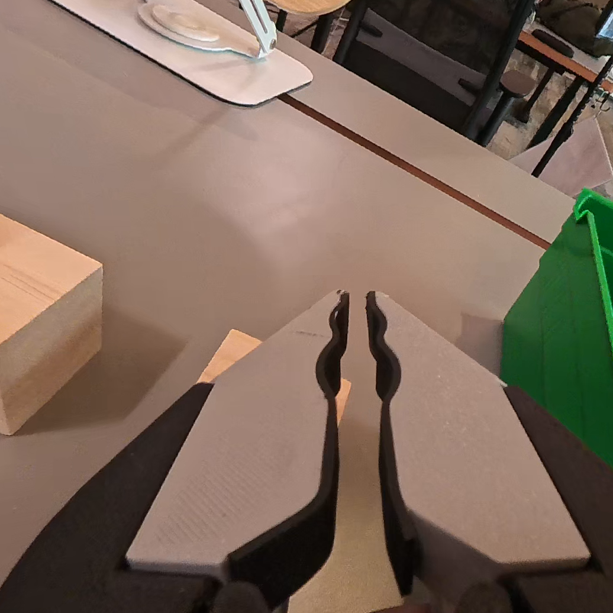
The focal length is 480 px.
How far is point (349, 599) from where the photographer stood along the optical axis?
172 mm

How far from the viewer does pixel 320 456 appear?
78 millimetres

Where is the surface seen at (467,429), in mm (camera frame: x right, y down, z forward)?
(29, 22, 81)

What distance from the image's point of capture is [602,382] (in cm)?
16.1

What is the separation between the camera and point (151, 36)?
466mm

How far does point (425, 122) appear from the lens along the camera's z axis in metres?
0.569

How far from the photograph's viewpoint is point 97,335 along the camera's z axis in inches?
8.30

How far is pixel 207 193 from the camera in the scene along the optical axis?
33.0 centimetres

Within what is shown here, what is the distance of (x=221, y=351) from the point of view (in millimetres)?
176

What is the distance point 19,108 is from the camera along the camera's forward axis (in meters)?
0.331
